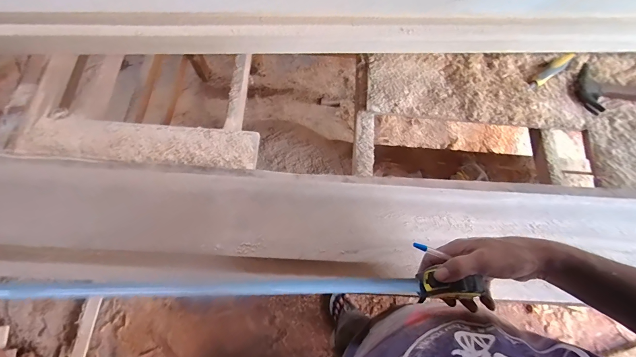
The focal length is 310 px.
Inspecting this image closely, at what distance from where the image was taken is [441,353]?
322 mm

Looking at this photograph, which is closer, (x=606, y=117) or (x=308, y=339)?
(x=606, y=117)

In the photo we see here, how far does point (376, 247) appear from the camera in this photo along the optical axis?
1.672ft

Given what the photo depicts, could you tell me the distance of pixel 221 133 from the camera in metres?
0.675

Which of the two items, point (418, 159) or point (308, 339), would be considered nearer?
point (418, 159)

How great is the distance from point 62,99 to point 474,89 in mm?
939

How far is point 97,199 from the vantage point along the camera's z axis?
0.548 m

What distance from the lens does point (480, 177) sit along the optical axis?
950mm

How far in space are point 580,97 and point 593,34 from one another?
0.147 m

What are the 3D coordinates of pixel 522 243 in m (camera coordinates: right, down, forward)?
(0.233, 0.075, 0.358)

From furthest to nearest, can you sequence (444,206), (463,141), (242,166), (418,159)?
(463,141)
(418,159)
(242,166)
(444,206)

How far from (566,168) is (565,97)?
46.4 cm

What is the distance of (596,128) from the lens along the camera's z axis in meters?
0.728

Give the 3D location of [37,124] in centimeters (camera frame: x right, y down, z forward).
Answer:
(-59.3, -11.5, 66.4)

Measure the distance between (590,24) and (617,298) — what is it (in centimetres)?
66.0

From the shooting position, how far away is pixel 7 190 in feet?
1.699

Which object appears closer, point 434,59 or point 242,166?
point 242,166

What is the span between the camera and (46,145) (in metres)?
0.641

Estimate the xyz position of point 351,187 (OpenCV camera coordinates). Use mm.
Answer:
(56, 15, 530)

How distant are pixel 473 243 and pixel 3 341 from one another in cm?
174.0

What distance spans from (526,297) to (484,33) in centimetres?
55.0

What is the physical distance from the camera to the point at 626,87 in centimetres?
74.3

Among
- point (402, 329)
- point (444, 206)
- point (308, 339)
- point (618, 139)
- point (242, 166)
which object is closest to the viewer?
point (402, 329)
